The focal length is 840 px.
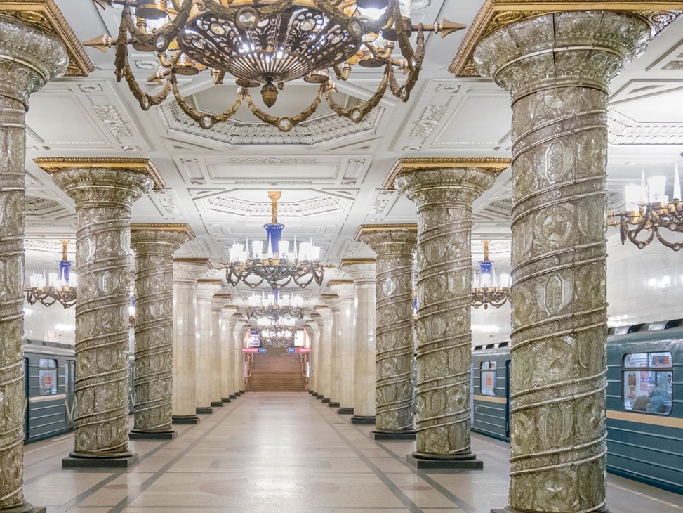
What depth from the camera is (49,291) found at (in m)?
21.7

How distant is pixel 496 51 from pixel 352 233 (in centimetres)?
1217

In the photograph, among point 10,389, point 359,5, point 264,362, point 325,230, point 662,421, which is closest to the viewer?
point 359,5

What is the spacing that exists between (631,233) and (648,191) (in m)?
0.58

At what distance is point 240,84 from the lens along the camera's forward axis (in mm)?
5101

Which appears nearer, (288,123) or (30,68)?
(288,123)

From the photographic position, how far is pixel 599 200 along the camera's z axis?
7372mm

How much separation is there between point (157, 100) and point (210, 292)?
25.1 meters

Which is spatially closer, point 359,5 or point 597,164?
point 359,5

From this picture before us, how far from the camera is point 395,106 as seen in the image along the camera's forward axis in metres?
9.93

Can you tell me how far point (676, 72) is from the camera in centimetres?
910

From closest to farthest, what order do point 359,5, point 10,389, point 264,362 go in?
point 359,5 → point 10,389 → point 264,362

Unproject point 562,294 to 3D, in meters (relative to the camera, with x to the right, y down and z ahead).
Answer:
(1.86, 0.32, 7.34)

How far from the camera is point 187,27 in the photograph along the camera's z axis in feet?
14.5

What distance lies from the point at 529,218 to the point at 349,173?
634 cm

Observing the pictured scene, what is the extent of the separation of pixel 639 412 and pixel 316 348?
3719 centimetres

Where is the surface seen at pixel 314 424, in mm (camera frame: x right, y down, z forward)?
(-784, 4589, 23178)

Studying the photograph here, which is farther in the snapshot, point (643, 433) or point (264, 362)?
point (264, 362)

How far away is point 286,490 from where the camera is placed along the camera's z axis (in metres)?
10.4

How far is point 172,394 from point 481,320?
10.9 m

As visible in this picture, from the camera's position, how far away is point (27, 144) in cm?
1159

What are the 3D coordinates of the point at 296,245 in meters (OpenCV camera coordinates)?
(-0.89, -0.21, 16.26)

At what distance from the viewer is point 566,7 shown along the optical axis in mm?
7135
